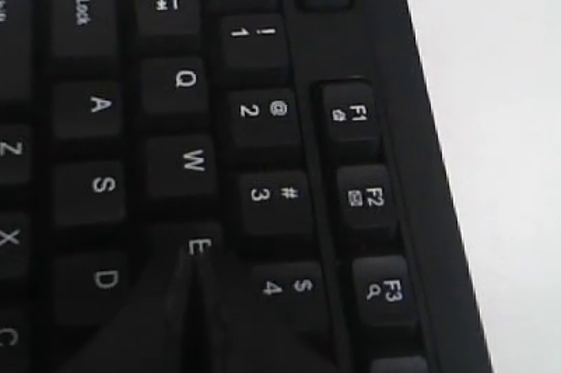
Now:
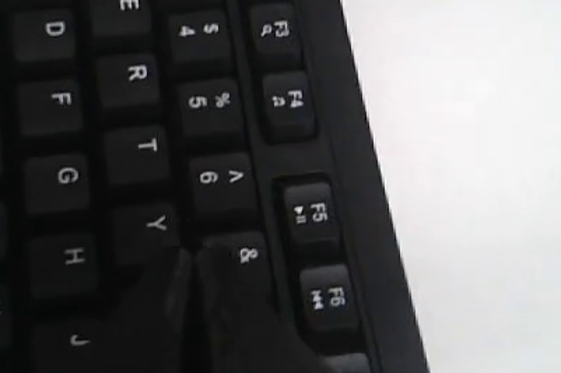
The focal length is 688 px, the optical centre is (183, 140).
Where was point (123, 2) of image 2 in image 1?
[194, 241]
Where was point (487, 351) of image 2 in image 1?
out of view
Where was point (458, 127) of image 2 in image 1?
out of view
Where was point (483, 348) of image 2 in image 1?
out of view
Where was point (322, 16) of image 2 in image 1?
[443, 267]
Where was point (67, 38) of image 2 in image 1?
[122, 290]
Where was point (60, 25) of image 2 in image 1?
[114, 272]
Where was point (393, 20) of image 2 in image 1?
[516, 249]
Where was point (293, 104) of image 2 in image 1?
out of view
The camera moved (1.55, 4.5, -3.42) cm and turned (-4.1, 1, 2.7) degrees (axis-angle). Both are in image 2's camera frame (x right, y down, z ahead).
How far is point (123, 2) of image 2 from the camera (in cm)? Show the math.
Same point in image 1: (194, 241)
Lens distortion: small
Corrected for the turn = (194, 241) rotated by (4.1, -1, -2.7) degrees = (186, 191)
Disparity in y = 191 − 2 = 189 px
Pixels from centre = 191 − 140 = 51 px
Depth = (focal length × move down − pixels from centre × move ahead) ÷ disparity = (688 × 4.5 − 51 × (-3.42)) ÷ 189 = (3096 − (-174.42)) ÷ 189 = 3270.42 ÷ 189 = 17.3 cm
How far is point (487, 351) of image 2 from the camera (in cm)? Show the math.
Same point in image 1: out of view, so can't triangulate
Depth ≈ 17.3 cm
